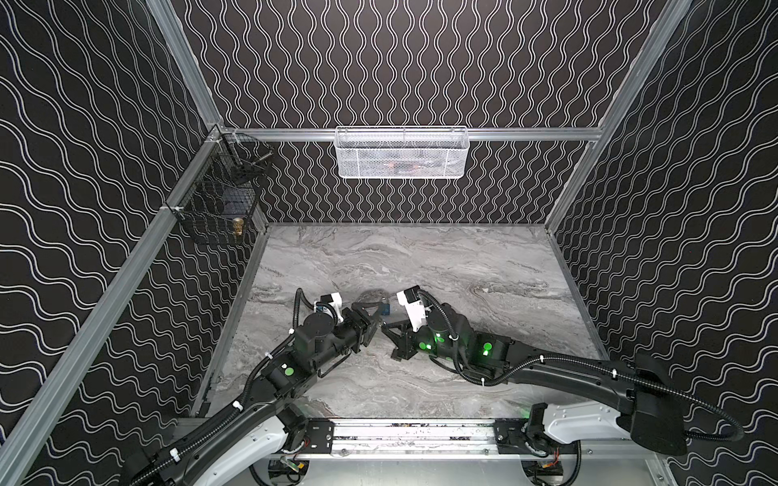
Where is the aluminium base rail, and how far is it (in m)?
(358, 438), 0.772 m
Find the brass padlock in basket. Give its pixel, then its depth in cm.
(237, 222), 81.8 cm
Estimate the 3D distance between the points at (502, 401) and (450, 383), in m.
0.143
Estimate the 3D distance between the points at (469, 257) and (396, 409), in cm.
58.3
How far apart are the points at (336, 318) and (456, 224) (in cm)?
77.8
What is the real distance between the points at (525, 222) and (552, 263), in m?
0.220
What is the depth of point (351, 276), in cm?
106.6
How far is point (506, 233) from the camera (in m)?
1.201
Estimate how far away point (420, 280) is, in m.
1.057
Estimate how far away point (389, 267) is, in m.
1.093
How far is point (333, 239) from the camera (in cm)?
117.6
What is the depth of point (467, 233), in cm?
120.1
